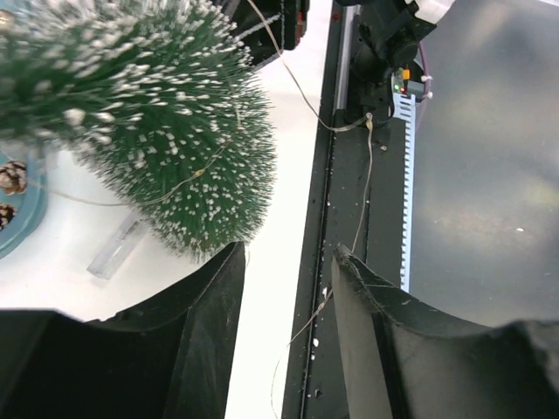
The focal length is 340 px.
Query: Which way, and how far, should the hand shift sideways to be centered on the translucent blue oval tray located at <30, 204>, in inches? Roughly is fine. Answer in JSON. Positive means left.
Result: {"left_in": 10}
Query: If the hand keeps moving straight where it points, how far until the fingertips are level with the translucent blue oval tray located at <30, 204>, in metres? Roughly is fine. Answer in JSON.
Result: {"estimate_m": 0.13}
